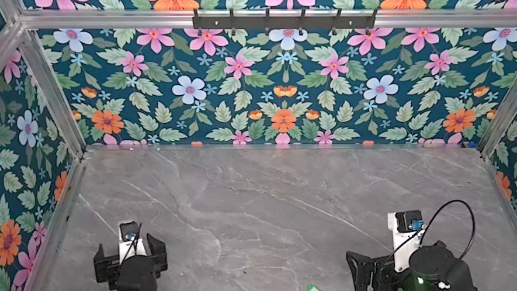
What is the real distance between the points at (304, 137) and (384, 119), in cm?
22.9
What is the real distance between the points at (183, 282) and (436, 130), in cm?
82.3
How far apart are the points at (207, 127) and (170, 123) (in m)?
0.10
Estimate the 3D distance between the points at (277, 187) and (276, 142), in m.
0.18
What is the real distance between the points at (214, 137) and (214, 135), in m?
0.004
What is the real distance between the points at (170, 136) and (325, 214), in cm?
50.3
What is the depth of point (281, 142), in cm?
126.0
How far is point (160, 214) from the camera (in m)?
1.09
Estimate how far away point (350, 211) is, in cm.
109.5
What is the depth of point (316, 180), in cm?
116.0
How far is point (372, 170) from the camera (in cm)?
118.5
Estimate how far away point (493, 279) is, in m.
0.98
